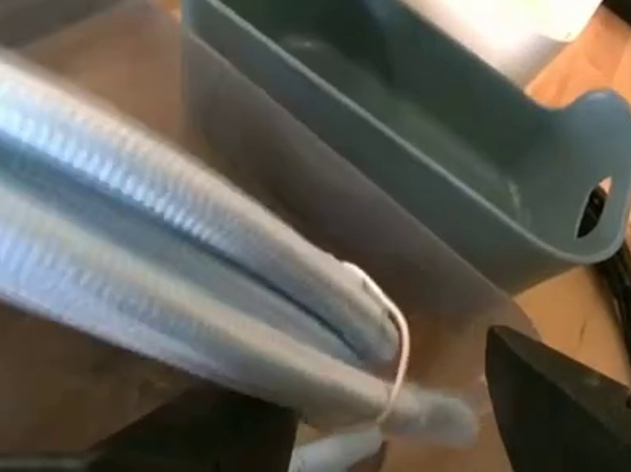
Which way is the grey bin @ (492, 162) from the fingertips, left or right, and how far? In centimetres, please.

7.7 cm to the right.

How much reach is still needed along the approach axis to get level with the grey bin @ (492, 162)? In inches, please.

8.7 in.

